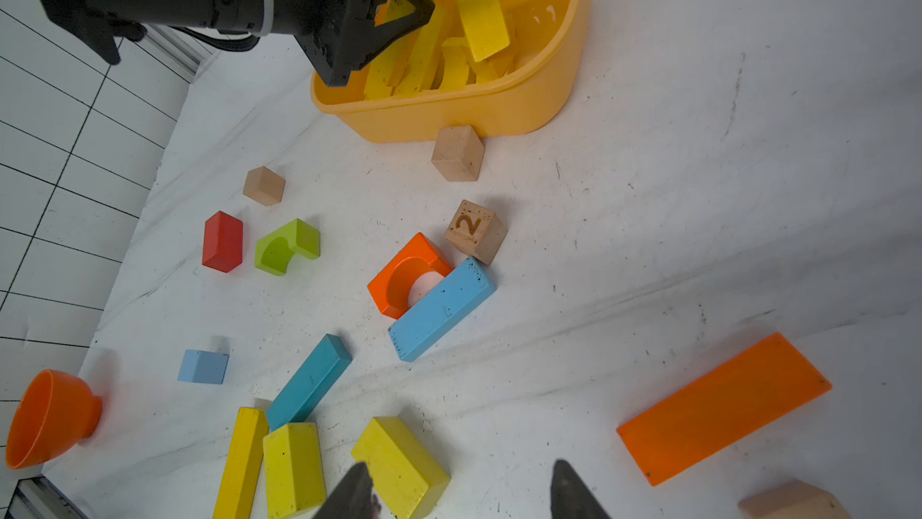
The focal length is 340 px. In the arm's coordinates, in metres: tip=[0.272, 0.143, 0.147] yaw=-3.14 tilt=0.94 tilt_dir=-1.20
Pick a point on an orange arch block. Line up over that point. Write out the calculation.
Orange arch block: pixel (407, 277)
Going straight down, the gripper lands at: (556, 456)
Gap right in the picture ~ -0.104 m
Gap up in the picture ~ 0.119 m
Picture right, in the arm's axes = (cos(yaw), sin(yaw)) = (cos(-3.14), sin(-3.14)) = (-1.000, -0.002)
Picture up, in the arm's axes = (-sin(yaw), cos(yaw)) = (0.002, -1.000)
Move = gap right * picture right + gap up * picture up = -0.104 * (-1.000, -0.002) + 0.119 * (0.002, -1.000) = (0.104, -0.119) m
Target = tip + move = (0.272, 0.143) + (0.104, -0.119) = (0.376, 0.024) m
Distance to move = sqrt(0.104**2 + (-0.119)**2) = 0.158 m
Lined up to begin with (within 0.02 m)? 0.158 >= 0.02, so no
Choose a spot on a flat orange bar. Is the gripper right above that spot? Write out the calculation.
Flat orange bar: pixel (726, 409)
Going straight down, the gripper lands at: (556, 456)
Gap right in the picture ~ 0.087 m
Gap up in the picture ~ 0.023 m
Picture right, in the arm's axes = (cos(yaw), sin(yaw)) = (cos(-3.14), sin(-3.14)) = (-1.000, -0.002)
Picture up, in the arm's axes = (-sin(yaw), cos(yaw)) = (0.002, -1.000)
Move = gap right * picture right + gap up * picture up = 0.087 * (-1.000, -0.002) + 0.023 * (0.002, -1.000) = (-0.087, -0.023) m
Target = tip + move = (0.272, 0.143) + (-0.087, -0.023) = (0.185, 0.120) m
Distance to move = sqrt((-0.087)**2 + (-0.023)**2) = 0.090 m
Lined up (within 0.02 m)? 0.090 >= 0.02, so no
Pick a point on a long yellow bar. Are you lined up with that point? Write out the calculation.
Long yellow bar: pixel (239, 466)
Going straight down, the gripper lands at: (556, 456)
Gap right in the picture ~ -0.273 m
Gap up in the picture ~ -0.017 m
Picture right, in the arm's axes = (cos(yaw), sin(yaw)) = (cos(-3.14), sin(-3.14)) = (-1.000, -0.002)
Picture up, in the arm's axes = (-sin(yaw), cos(yaw)) = (0.002, -1.000)
Move = gap right * picture right + gap up * picture up = -0.273 * (-1.000, -0.002) + (-0.017) * (0.002, -1.000) = (0.273, 0.018) m
Target = tip + move = (0.272, 0.143) + (0.273, 0.018) = (0.545, 0.161) m
Distance to move = sqrt(0.273**2 + 0.018**2) = 0.274 m
Lined up (within 0.02 m)? 0.274 >= 0.02, so no
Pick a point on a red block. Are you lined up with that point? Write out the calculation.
Red block: pixel (223, 242)
Going straight down, the gripper lands at: (556, 456)
Gap right in the picture ~ -0.359 m
Gap up in the picture ~ 0.202 m
Picture right, in the arm's axes = (cos(yaw), sin(yaw)) = (cos(-3.14), sin(-3.14)) = (-1.000, -0.002)
Picture up, in the arm's axes = (-sin(yaw), cos(yaw)) = (0.002, -1.000)
Move = gap right * picture right + gap up * picture up = -0.359 * (-1.000, -0.002) + 0.202 * (0.002, -1.000) = (0.359, -0.201) m
Target = tip + move = (0.272, 0.143) + (0.359, -0.201) = (0.631, -0.058) m
Distance to move = sqrt(0.359**2 + (-0.201)**2) = 0.411 m
Lined up (within 0.02 m)? 0.411 >= 0.02, so no
